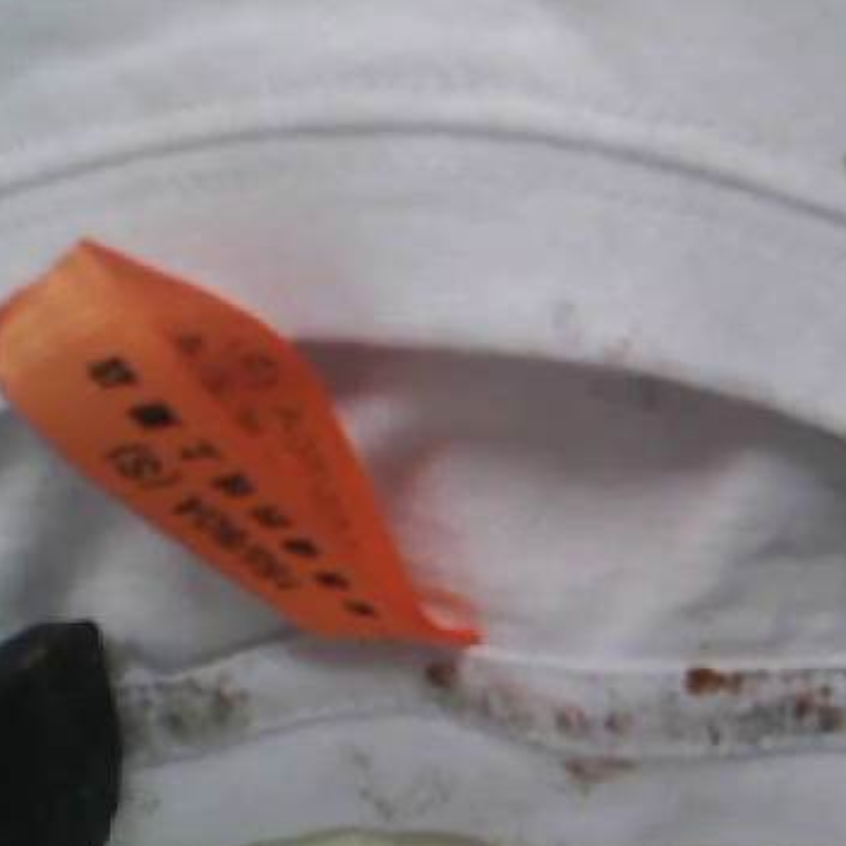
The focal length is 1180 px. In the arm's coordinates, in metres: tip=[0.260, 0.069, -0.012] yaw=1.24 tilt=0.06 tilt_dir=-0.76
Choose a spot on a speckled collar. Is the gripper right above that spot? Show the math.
Speckled collar: at (590, 703)
Going straight down, the gripper lands at: (577, 699)
Offset right in the image ≈ 0.001 m
Offset up in the image ≈ 0.000 m
Image right, in the arm's axes = (cos(yaw), sin(yaw)) = (cos(1.24), sin(1.24)) = (0.325, 0.946)
Image up, in the arm's axes = (-sin(yaw), cos(yaw)) = (-0.946, 0.325)
Move = offset right × image right + offset up × image up = 0.001 × (0.325, 0.946) + 0.000 × (-0.946, 0.325) = (0.000, 0.001) m
Goal = tip + move = (0.260, 0.069) + (0.000, 0.001) = (0.260, 0.070) m
Length of the move = √(0.000² + 0.001²) = 0.001 m
Lined up (within 0.02 m)? 0.001 < 0.02, so yes
